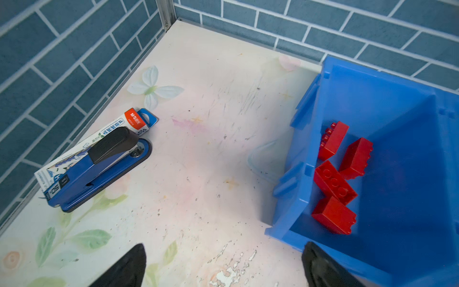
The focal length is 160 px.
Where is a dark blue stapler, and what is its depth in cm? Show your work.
Location: (117, 153)
Endpoints: (86, 155), (108, 186)
Size in pixels = sqrt((108 - 86)^2 + (186 - 155)^2) = 38 px
True size: about 5.6 cm
Depth = focal length * true size / size in pixels = 160 * 5.6 / 38 = 23.6 cm
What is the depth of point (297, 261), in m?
0.23
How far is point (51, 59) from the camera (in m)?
0.28
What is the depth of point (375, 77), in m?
0.21
